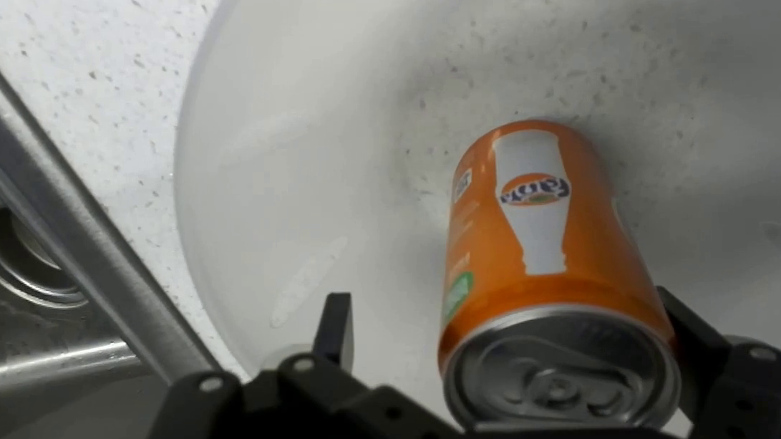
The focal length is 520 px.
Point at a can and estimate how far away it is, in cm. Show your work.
Location: (557, 346)
Edges: (445, 276), (646, 271)
Apparent size = √((646 - 445)² + (276 - 271)²) = 201 px
True size ≈ 5.1 cm
Distance = focal length × true size / apparent size = 520 × 5.1 / 201 = 13.2 cm
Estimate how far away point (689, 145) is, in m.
0.192
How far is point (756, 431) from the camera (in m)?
0.083
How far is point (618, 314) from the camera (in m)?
0.116
